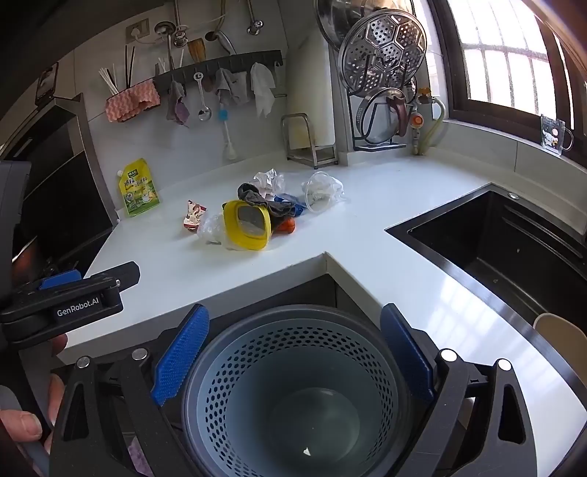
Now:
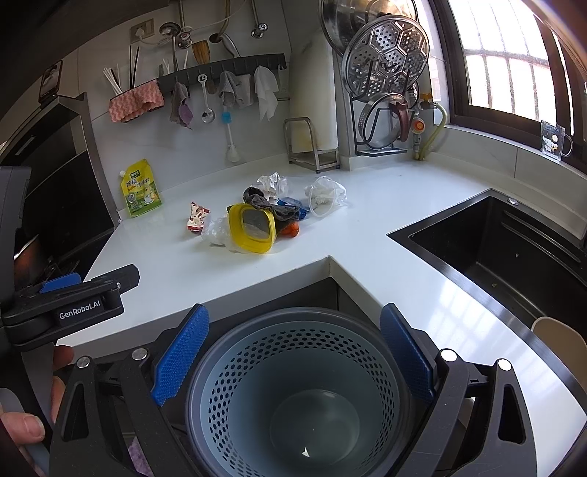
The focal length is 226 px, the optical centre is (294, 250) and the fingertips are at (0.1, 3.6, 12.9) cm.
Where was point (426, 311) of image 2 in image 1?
[426, 309]
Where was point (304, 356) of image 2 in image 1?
[302, 354]
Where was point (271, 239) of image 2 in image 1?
[267, 236]
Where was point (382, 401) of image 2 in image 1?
[381, 400]
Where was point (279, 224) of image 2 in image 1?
[275, 220]
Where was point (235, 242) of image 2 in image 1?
[231, 240]
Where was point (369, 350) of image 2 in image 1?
[367, 348]
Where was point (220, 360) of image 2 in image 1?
[217, 359]
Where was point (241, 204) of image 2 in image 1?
[236, 201]
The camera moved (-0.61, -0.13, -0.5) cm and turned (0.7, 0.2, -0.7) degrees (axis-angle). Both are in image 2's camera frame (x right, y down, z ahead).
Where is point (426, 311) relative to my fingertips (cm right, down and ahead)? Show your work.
Same point in image 1: (426, 309)
Lens distortion: too large to triangulate
Estimated depth ≈ 19.1 cm
Right of the camera ≈ 13.1 cm
Down from the camera ≈ 6.1 cm
Offset = (right, down, depth) - fingertips = (13.1, 6.1, 19.1) - (0.1, 3.6, 12.9) = (13.0, 2.5, 6.2) cm
Between the fingers? no
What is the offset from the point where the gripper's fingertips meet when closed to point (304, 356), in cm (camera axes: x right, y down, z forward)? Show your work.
Same point in image 1: (302, 354)
Lens distortion: small
Without the rotation = (302, 354) rotated by (-0.7, -0.2, 0.7) degrees = (300, 357)
Disparity in x = 300 - 304 = -4 px, too small to triangulate
Estimated depth ≈ 35.2 cm
Right of the camera ≈ 1.7 cm
Down from the camera ≈ 17.9 cm
Offset = (right, down, depth) - fingertips = (1.7, 17.9, 35.2) - (0.1, 3.6, 12.9) = (1.6, 14.3, 22.3) cm
Between the fingers? no
